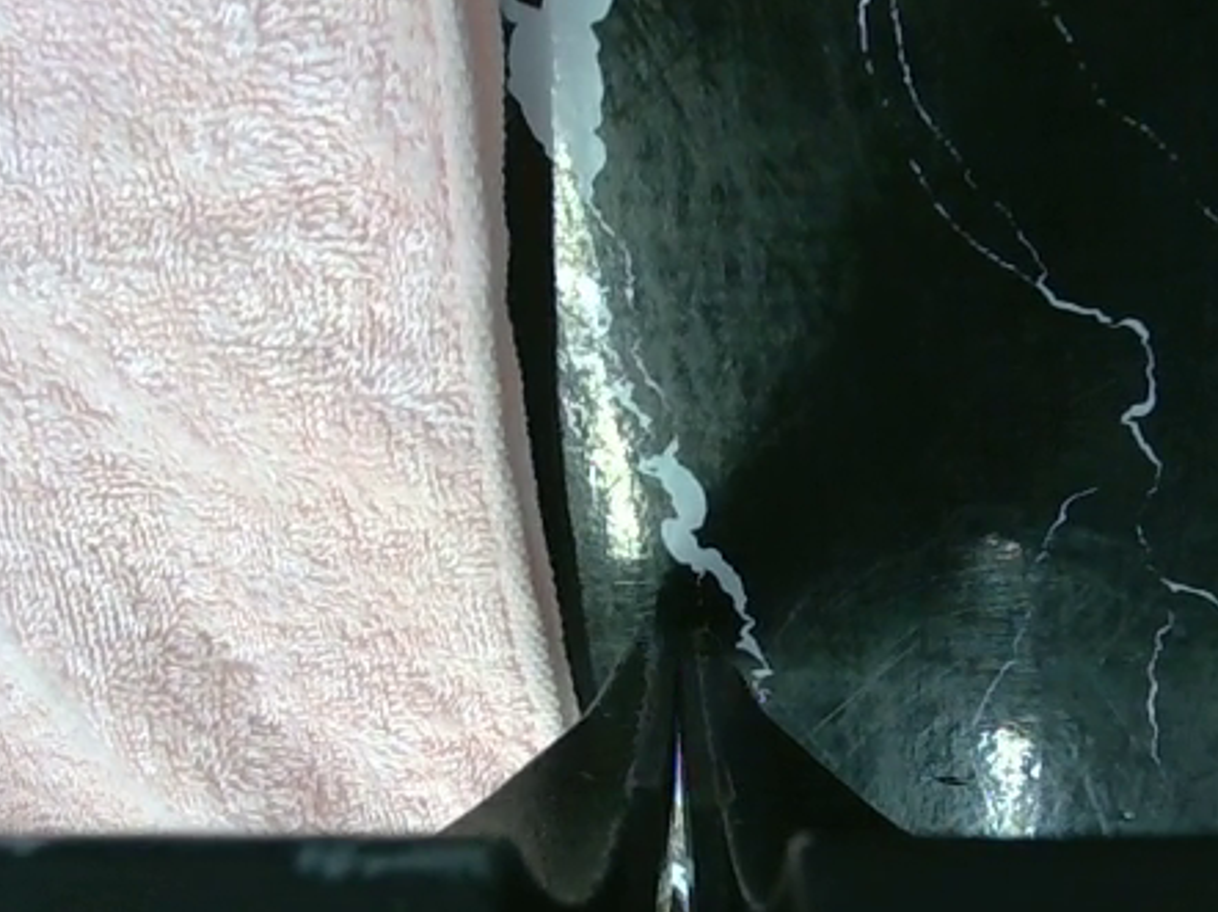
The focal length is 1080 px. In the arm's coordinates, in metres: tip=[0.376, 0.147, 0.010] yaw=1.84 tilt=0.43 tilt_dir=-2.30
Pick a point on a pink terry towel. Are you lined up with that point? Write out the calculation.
Pink terry towel: at (172, 546)
Going straight down, the gripper lands at: (676, 656)
Offset right in the picture ~ -0.078 m
Offset up in the picture ~ 0.007 m
Picture right, in the arm's axes = (cos(yaw), sin(yaw)) = (cos(1.84), sin(1.84)) = (-0.266, 0.964)
Picture up, in the arm's axes = (-sin(yaw), cos(yaw)) = (-0.964, -0.266)
Move = offset right * picture right + offset up * picture up = -0.078 * (-0.266, 0.964) + 0.007 * (-0.964, -0.266) = (0.014, -0.077) m
Target = tip + move = (0.376, 0.147) + (0.014, -0.077) = (0.390, 0.070) m
Distance to move = sqrt(0.014**2 + (-0.077)**2) = 0.078 m
Lined up (within 0.02 m)? 0.078 >= 0.02, so no
